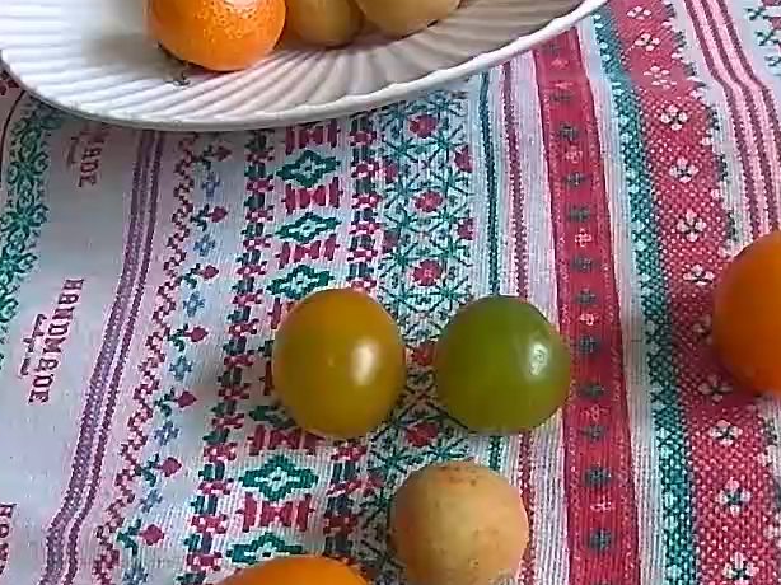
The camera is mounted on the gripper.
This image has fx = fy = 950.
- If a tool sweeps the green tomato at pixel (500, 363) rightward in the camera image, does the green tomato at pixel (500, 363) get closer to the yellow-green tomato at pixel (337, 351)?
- no
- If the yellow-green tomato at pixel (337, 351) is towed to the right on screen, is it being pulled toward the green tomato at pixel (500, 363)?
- yes
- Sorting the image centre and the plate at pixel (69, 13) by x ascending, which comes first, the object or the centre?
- the object
